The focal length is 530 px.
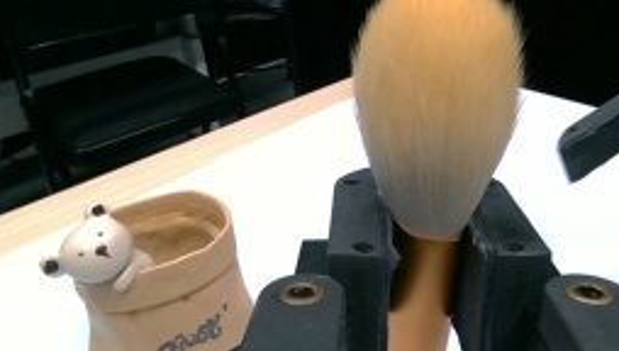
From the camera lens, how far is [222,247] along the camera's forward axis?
0.856 ft

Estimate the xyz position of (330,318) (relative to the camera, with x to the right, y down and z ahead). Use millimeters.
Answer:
(3, 19, 68)

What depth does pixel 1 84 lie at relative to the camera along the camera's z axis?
1.55 m

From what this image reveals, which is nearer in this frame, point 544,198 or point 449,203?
point 449,203

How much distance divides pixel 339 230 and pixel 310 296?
1.5 centimetres

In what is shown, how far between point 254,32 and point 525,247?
2395 millimetres

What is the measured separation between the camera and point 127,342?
0.818ft

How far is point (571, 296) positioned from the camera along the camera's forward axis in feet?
0.23

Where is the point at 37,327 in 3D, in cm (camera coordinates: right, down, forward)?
(-15.8, 9.0, 32.8)

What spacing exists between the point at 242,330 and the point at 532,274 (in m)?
0.23

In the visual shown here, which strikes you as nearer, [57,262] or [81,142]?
[57,262]

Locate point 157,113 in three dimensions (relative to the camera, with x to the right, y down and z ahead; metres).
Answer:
(-0.322, -0.131, 1.207)

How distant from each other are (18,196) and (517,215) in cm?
194.0

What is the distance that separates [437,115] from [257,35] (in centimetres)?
241.3

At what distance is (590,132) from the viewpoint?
0.21 meters

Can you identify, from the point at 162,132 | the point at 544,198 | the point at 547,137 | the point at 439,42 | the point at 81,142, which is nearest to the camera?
the point at 439,42

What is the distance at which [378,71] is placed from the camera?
7.7cm

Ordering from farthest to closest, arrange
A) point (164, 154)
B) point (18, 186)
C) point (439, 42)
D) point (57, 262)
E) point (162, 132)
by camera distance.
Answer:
point (18, 186)
point (162, 132)
point (164, 154)
point (57, 262)
point (439, 42)

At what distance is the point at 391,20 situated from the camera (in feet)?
0.25

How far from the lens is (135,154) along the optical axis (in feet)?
3.96

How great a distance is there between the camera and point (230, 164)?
1.582 feet

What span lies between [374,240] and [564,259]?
29.2cm

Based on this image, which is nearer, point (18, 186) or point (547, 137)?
point (547, 137)
